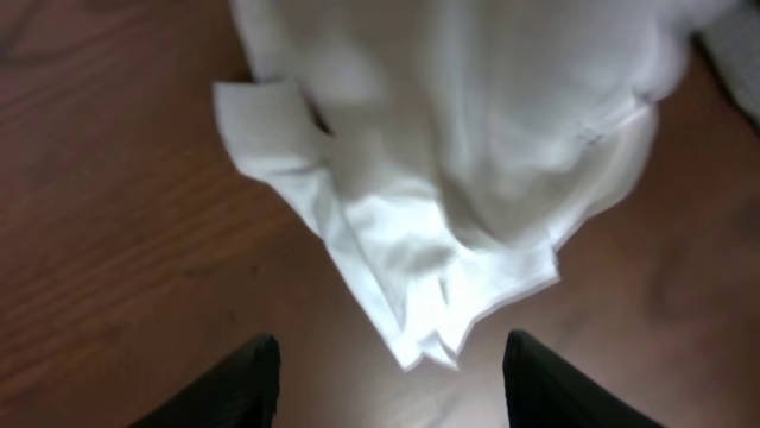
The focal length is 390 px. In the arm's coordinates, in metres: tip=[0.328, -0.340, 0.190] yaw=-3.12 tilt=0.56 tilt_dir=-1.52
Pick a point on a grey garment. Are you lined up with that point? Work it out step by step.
Grey garment: pixel (732, 31)
Spot straight below the gripper: (387, 286)
Error right in the image ≈ 0.238 m
Error up in the image ≈ 0.179 m
Image right, in the arm's axes = (cos(yaw), sin(yaw)) = (cos(-3.12), sin(-3.12)) = (-1.000, -0.022)
Image up, in the arm's axes = (-sin(yaw), cos(yaw)) = (0.022, -1.000)
Move = error right * image right + error up * image up = 0.238 * (-1.000, -0.022) + 0.179 * (0.022, -1.000) = (-0.234, -0.184) m
Target = tip + move = (0.328, -0.340) + (-0.234, -0.184) = (0.094, -0.524) m
Distance to move = sqrt((-0.234)^2 + (-0.184)^2) = 0.298 m
Lined up (within 0.02 m)? 0.298 >= 0.02, so no
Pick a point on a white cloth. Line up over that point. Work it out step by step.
White cloth: pixel (483, 96)
Spot straight below the gripper: (387, 286)
Error right in the image ≈ 0.069 m
Error up in the image ≈ 0.139 m
Image right, in the arm's axes = (cos(yaw), sin(yaw)) = (cos(-3.12), sin(-3.12)) = (-1.000, -0.022)
Image up, in the arm's axes = (-sin(yaw), cos(yaw)) = (0.022, -1.000)
Move = error right * image right + error up * image up = 0.069 * (-1.000, -0.022) + 0.139 * (0.022, -1.000) = (-0.066, -0.141) m
Target = tip + move = (0.328, -0.340) + (-0.066, -0.141) = (0.262, -0.481) m
Distance to move = sqrt((-0.066)^2 + (-0.141)^2) = 0.156 m
Lined up to begin with (within 0.02 m)? 0.156 >= 0.02, so no
